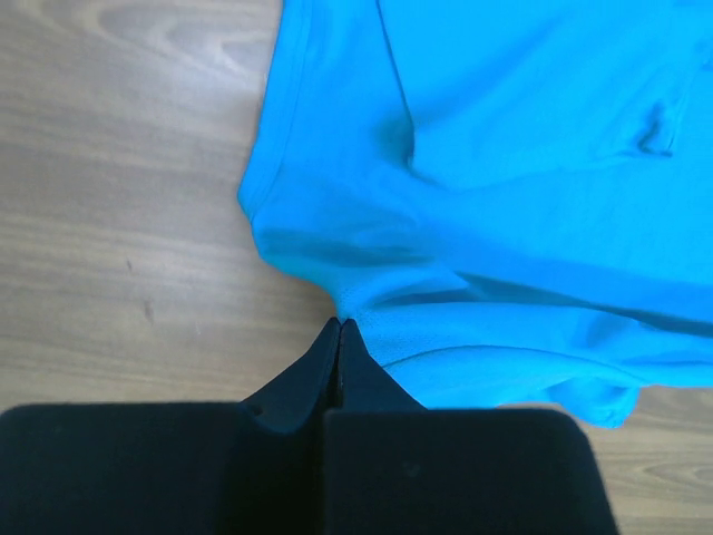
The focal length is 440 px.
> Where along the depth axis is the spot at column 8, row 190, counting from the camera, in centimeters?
~19.4 cm
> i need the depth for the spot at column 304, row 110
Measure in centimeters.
~20.0 cm
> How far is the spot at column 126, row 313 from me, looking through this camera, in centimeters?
~22.1 cm
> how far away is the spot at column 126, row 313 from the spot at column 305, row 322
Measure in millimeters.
~91 mm
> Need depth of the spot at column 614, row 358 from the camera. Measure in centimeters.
~22.5 cm
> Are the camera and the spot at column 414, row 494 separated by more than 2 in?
no
